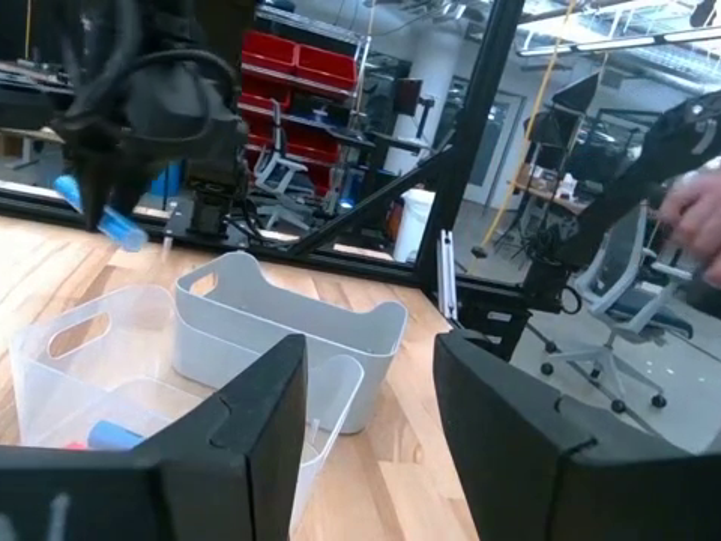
(1) Determine the axial distance between the fingertips and the blue marker at (x=117, y=226).
Solution: ~24.7 centimeters
(2) For alignment with the blue marker at (x=117, y=226), would you move the gripper left or right?
Solution: left
